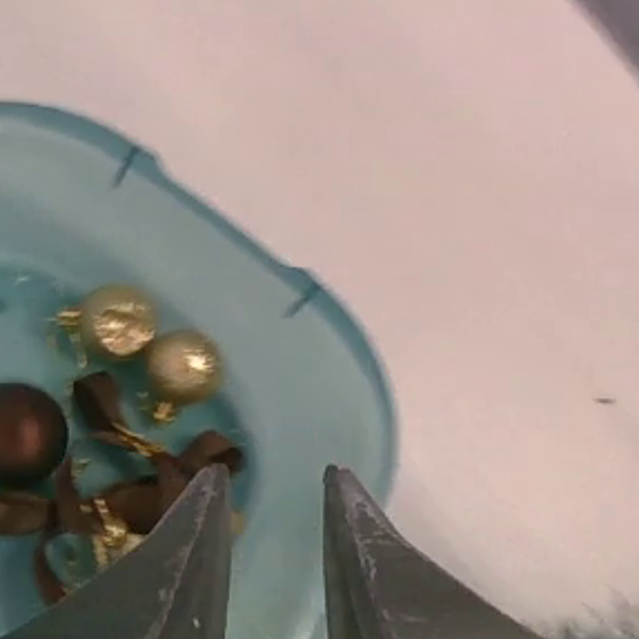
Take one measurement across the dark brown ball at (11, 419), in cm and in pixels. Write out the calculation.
Real size ≈ 4.3 cm
Opposite edges: (11, 384), (11, 486)
Apparent size = 486 − 384 = 102 px
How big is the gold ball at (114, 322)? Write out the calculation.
Real size ≈ 3.6 cm
Opposite edges: (79, 322), (154, 322)
Apparent size = 154 − 79 = 75 px
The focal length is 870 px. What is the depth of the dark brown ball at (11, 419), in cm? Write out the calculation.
Depth = focal length × real size / apparent size = 870 × 4.3 / 102 = 36.7 cm
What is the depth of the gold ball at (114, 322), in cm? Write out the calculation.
Depth = focal length × real size / apparent size = 870 × 3.6 / 75 = 41.8 cm
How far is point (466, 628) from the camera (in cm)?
8.0
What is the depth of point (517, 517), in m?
0.507
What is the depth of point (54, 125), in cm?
37.2
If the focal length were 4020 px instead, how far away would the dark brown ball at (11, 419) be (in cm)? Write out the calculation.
Depth = focal length × real size / apparent size = 4020 × 4.3 / 102 = 169.5 cm
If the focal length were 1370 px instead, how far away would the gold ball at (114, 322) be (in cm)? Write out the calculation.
Depth = focal length × real size / apparent size = 1370 × 3.6 / 75 = 65.8 cm
